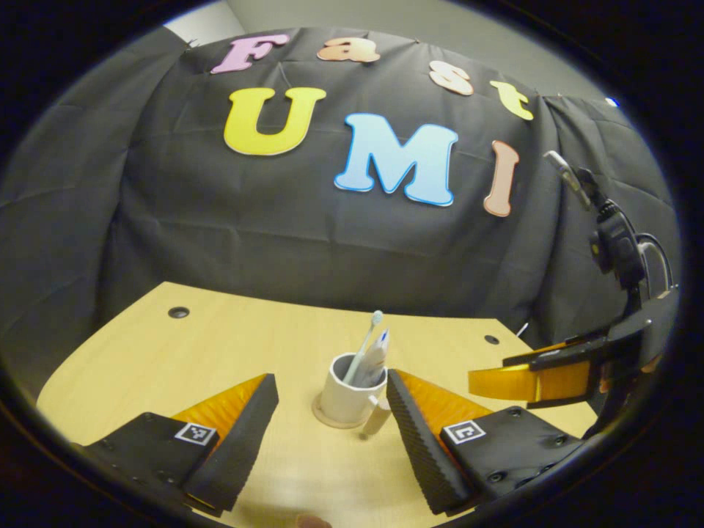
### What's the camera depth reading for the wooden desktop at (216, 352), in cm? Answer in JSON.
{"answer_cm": 40.4}

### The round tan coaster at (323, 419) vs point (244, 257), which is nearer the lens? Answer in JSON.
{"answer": "round tan coaster at (323, 419)"}

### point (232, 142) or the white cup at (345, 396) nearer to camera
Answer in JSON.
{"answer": "white cup at (345, 396)"}

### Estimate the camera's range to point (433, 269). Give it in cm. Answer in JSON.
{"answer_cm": 83.6}

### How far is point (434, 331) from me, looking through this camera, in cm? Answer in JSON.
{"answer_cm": 69.2}

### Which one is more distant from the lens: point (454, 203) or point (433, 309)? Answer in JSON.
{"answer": "point (433, 309)"}

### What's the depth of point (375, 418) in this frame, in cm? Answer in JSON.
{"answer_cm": 25.6}

